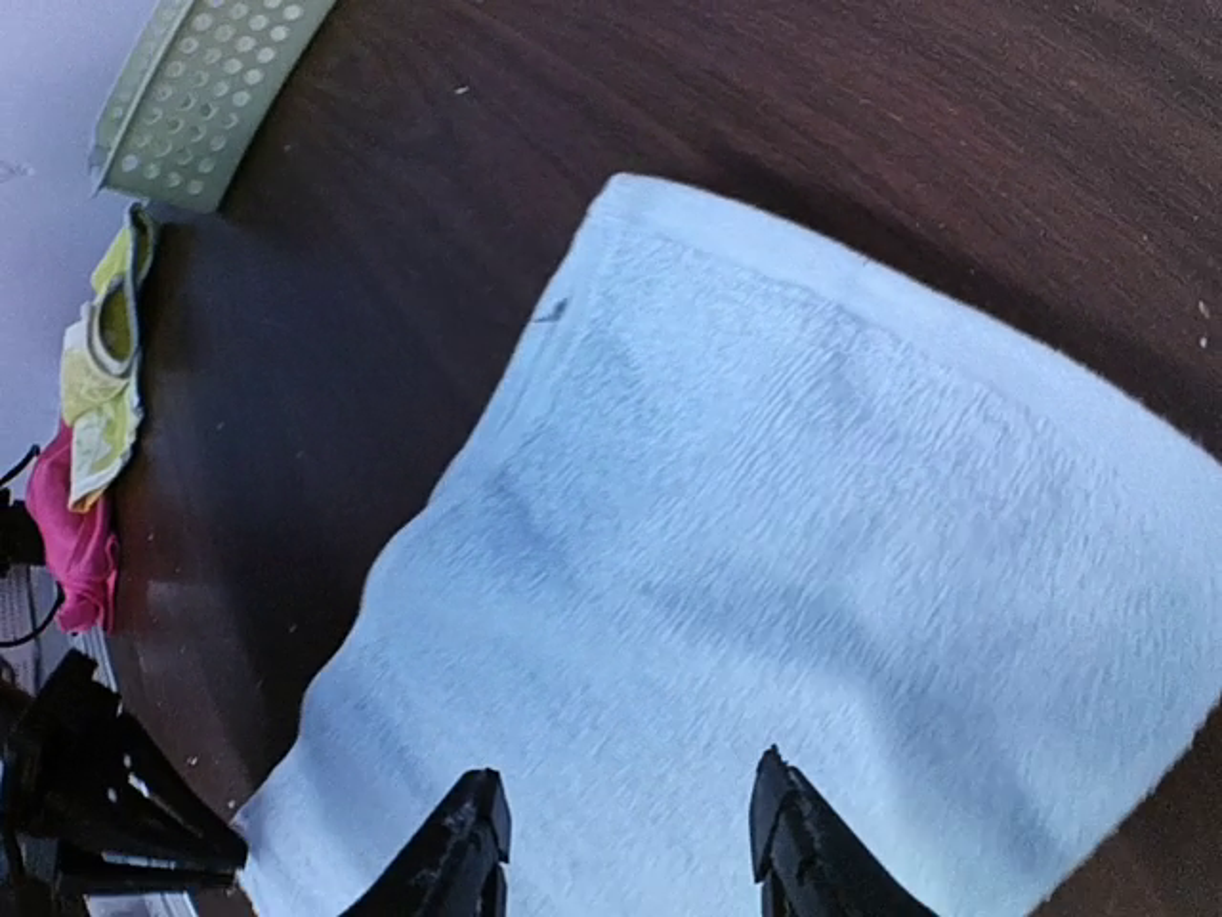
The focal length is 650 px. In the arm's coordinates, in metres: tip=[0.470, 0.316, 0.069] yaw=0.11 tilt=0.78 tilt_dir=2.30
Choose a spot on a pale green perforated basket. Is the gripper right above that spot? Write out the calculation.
Pale green perforated basket: at (210, 65)
Where the gripper would land: (740, 736)
Offset right in the image ≈ -0.257 m
Offset up in the image ≈ 0.307 m
Image right, in the arm's axes = (cos(yaw), sin(yaw)) = (cos(0.11), sin(0.11)) = (0.994, 0.110)
Image up, in the arm's axes = (-sin(yaw), cos(yaw)) = (-0.110, 0.994)
Move = offset right × image right + offset up × image up = -0.257 × (0.994, 0.110) + 0.307 × (-0.110, 0.994) = (-0.289, 0.277) m
Goal = tip + move = (0.470, 0.316) + (-0.289, 0.277) = (0.181, 0.593) m
Length of the move = √((-0.289)² + 0.277²) = 0.400 m
Lined up (within 0.02 m)? 0.400 ≥ 0.02, so no
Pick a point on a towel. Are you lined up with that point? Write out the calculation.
Towel: at (766, 497)
Where the gripper would land: (740, 736)
Offset right in the image ≈ 0.008 m
Offset up in the image ≈ 0.053 m
Image right, in the arm's axes = (cos(yaw), sin(yaw)) = (cos(0.11), sin(0.11)) = (0.994, 0.110)
Image up, in the arm's axes = (-sin(yaw), cos(yaw)) = (-0.110, 0.994)
Move = offset right × image right + offset up × image up = 0.008 × (0.994, 0.110) + 0.053 × (-0.110, 0.994) = (0.002, 0.054) m
Goal = tip + move = (0.470, 0.316) + (0.002, 0.054) = (0.472, 0.370) m
Length of the move = √(0.002² + 0.054²) = 0.054 m
Lined up (within 0.02 m)? 0.054 ≥ 0.02, so no
